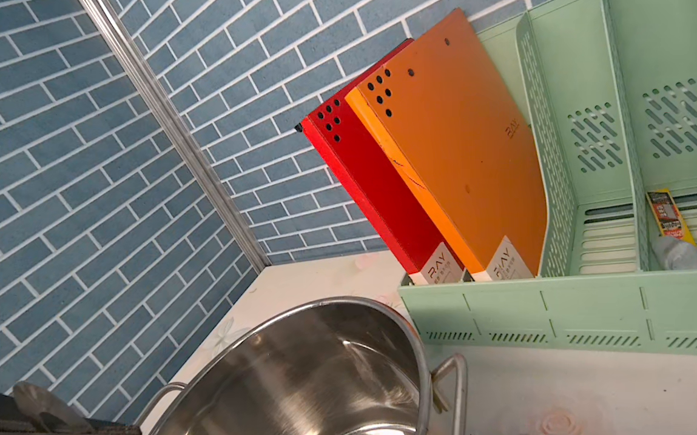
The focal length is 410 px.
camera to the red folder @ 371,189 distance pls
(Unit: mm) around 445 mm
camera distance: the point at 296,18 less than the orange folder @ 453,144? no
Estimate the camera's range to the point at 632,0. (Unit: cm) around 45.9 cm
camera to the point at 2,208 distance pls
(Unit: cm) around 66.1 cm
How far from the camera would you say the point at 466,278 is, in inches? around 18.6 in
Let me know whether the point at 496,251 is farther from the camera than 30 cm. yes
